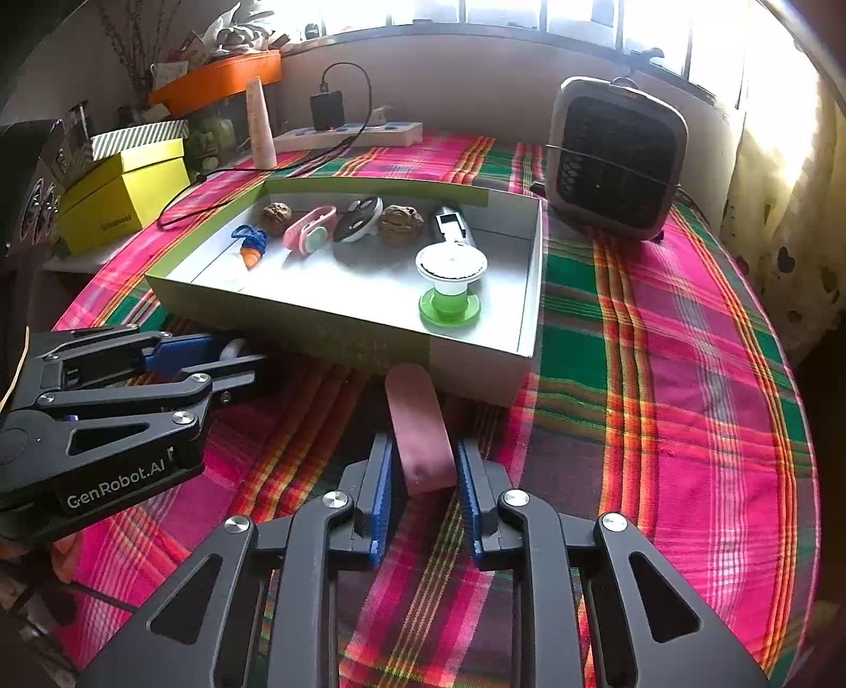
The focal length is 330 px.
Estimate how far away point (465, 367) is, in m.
0.123
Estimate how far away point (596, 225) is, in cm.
24.1
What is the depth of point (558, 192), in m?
0.238
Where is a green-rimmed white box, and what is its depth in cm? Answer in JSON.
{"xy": [349, 328], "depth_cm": 12.8}
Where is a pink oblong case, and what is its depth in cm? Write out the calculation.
Position in the image: (420, 429)
Edge pixels: (394, 433), (443, 421)
Size in pixels = √((443 - 394)² + (433 - 421)²) = 50 px
True size ≈ 1.8 cm
Depth = focal length × true size / size in pixels = 330 × 1.8 / 50 = 11.9 cm
